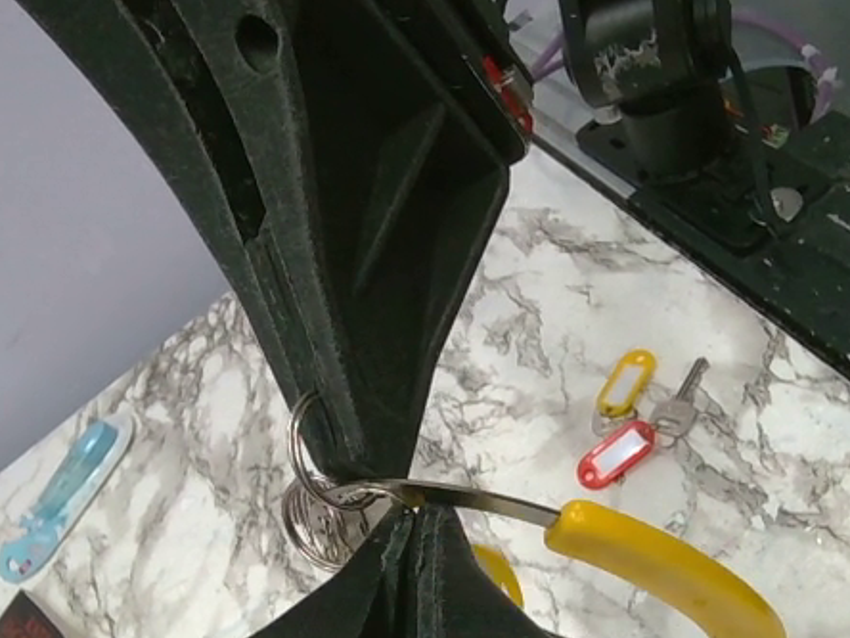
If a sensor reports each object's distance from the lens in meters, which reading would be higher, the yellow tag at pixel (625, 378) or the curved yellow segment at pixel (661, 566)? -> the yellow tag
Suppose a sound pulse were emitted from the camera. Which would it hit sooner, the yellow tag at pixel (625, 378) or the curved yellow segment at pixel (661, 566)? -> the curved yellow segment
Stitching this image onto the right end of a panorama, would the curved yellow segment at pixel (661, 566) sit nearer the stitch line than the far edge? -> no
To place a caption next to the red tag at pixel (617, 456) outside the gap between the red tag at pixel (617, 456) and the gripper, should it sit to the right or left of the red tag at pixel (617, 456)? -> right
